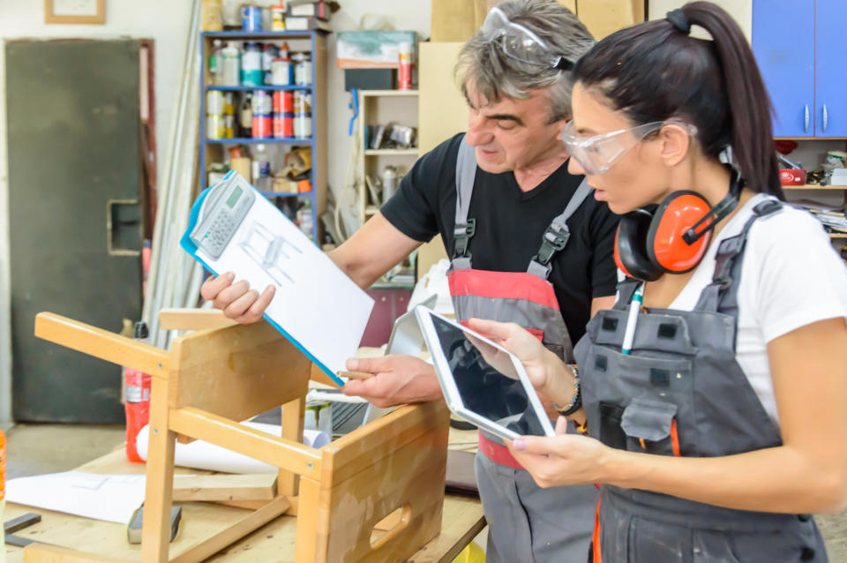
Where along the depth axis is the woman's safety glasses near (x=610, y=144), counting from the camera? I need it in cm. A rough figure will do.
approx. 150 cm
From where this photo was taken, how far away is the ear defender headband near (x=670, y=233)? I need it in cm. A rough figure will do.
approx. 146 cm
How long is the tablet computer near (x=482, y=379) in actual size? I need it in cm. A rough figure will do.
approx. 22 cm
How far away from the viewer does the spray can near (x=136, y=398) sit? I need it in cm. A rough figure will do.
approx. 213 cm
